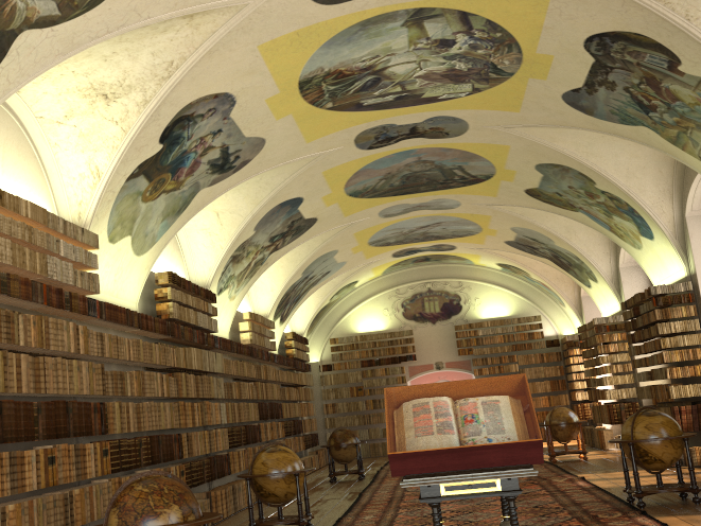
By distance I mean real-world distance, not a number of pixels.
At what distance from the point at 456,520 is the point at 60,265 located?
7.12 metres

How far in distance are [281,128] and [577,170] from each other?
7491 mm

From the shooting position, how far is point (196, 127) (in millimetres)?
15227

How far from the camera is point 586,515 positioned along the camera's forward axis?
13.7 m

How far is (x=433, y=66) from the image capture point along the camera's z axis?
53.4 feet

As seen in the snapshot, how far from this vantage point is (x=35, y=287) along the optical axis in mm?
11595

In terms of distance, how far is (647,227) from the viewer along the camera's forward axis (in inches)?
869

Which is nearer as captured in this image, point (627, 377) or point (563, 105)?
point (563, 105)

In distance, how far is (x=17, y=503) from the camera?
414 inches

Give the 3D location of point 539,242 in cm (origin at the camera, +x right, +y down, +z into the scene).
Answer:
(602, -68, 3071)

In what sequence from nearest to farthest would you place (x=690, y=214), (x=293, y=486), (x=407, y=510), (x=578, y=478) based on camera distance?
1. (x=293, y=486)
2. (x=407, y=510)
3. (x=578, y=478)
4. (x=690, y=214)

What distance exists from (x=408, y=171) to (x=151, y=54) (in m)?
11.5

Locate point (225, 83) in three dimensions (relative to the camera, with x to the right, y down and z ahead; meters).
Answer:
(-1.93, -2.78, 14.36)

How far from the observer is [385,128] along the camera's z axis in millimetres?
19586

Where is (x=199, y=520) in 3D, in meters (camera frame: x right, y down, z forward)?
(-1.35, 2.30, 8.42)

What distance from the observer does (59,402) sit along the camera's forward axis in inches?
469

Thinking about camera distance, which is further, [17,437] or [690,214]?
[690,214]

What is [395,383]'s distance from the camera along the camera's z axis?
38035 mm

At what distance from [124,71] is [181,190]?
166 inches

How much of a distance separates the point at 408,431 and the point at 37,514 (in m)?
5.34

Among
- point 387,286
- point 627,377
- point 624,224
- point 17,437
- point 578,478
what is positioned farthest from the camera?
point 387,286

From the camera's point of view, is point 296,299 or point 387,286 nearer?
point 296,299

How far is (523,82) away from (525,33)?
2241mm
